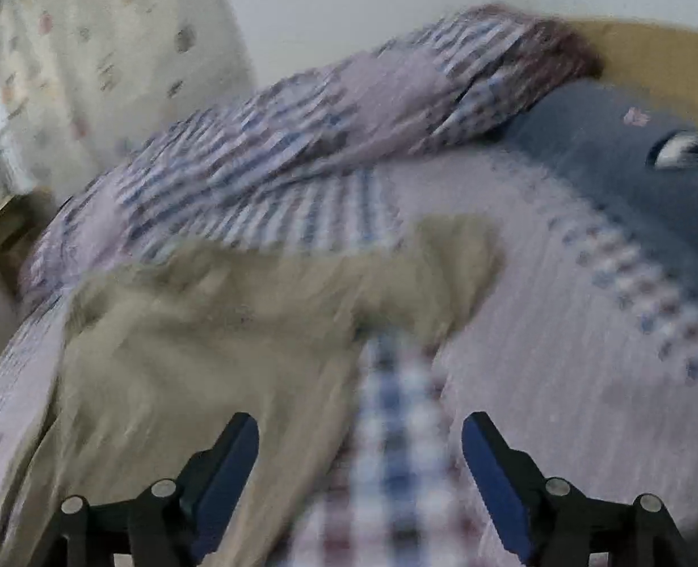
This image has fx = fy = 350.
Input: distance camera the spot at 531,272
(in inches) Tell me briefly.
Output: Relative to the camera, the spot at 531,272 sits at a depth of 15.6 inches.
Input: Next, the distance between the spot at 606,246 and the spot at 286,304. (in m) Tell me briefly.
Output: The spot at 606,246 and the spot at 286,304 are 0.452 meters apart.
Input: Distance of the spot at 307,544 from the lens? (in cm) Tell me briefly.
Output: The camera is separated from the spot at 307,544 by 20.0 centimeters.
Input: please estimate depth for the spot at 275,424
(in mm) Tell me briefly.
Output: The camera sees the spot at 275,424 at a depth of 312 millimeters.
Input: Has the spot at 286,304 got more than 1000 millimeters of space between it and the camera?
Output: nope
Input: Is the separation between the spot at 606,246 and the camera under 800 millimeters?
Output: yep
